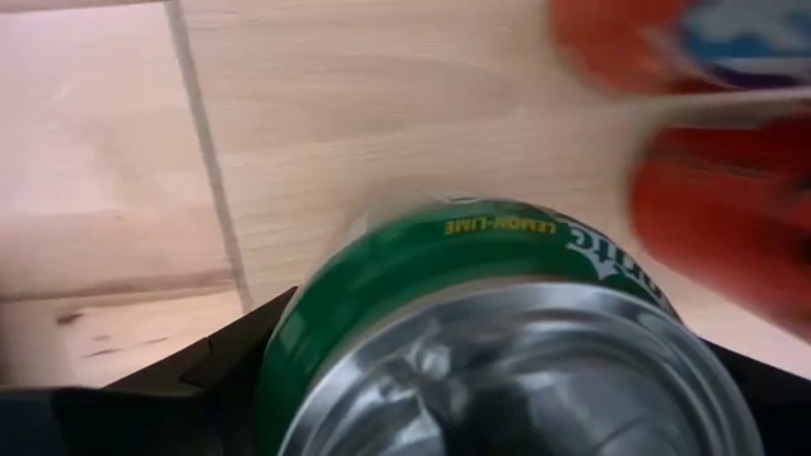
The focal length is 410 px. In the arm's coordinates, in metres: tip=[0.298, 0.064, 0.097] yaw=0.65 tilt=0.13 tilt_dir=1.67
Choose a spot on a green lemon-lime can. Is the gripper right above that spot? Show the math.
Green lemon-lime can: pixel (493, 316)
Going straight down, the gripper lands at: (442, 299)
Gap right in the picture ~ -0.002 m
Gap up in the picture ~ 0.020 m, ignoring height (the point only appears below the landing spot because of the viewpoint)
Picture right, in the arm's axes = (cos(yaw), sin(yaw)) = (cos(0.65), sin(0.65)) = (0.796, 0.605)
Picture up, in the arm's axes = (-sin(yaw), cos(yaw)) = (-0.605, 0.796)
Move = gap right * picture right + gap up * picture up = -0.002 * (0.796, 0.605) + 0.020 * (-0.605, 0.796) = (-0.014, 0.015) m
New position = tip + move = (0.298, 0.064) + (-0.014, 0.015) = (0.284, 0.079) m
Length of the move = sqrt((-0.014)**2 + 0.015**2) = 0.021 m
Lined up (within 0.02 m)? 0.021 >= 0.02, so no
